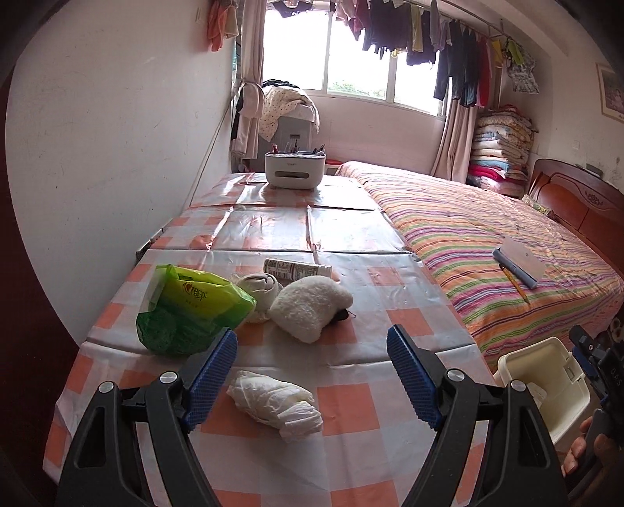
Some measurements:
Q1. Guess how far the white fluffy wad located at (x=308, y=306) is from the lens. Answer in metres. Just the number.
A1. 0.263

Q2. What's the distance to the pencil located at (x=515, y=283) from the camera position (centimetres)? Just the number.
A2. 38.9

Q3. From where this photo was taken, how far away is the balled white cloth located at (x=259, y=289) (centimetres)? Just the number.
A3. 29.4

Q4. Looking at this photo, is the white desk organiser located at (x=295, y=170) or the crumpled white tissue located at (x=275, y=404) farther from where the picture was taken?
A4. white desk organiser

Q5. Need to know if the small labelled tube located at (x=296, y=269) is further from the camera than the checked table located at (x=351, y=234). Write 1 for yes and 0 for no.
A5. 0

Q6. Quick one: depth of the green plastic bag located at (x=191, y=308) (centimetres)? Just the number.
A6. 23.6

